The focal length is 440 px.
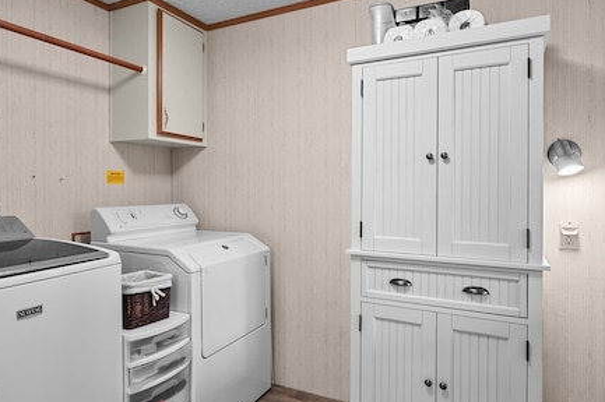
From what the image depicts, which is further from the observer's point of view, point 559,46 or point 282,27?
point 282,27

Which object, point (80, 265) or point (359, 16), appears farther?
point (359, 16)

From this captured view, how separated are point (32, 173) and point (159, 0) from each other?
49.8 inches

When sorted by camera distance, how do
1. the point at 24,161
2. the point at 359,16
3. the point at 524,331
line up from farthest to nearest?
the point at 359,16, the point at 24,161, the point at 524,331

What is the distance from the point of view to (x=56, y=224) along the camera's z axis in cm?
237

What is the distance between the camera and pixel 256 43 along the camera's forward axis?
2.93 m

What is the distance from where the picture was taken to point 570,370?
7.23 feet

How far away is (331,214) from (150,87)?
1333 millimetres

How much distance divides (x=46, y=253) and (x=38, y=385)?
49cm

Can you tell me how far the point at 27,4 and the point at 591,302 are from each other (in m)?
3.18

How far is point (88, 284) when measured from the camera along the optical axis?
63.6 inches

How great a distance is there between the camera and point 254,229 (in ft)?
9.72

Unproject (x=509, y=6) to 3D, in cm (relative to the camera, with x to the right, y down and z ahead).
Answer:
(105, -99, 228)

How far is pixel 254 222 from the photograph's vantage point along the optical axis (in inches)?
117

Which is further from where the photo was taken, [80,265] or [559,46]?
[559,46]

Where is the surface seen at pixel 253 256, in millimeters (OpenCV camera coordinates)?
(-300, 331, 2647)

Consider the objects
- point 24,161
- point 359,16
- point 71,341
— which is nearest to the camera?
point 71,341

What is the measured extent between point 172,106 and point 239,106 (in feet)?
1.53

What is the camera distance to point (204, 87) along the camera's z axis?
10.1ft

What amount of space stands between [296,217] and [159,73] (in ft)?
4.03

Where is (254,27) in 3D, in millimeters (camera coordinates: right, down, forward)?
(-324, -1172, 2928)

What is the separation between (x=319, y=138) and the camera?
9.02 feet

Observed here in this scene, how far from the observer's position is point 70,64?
8.01ft
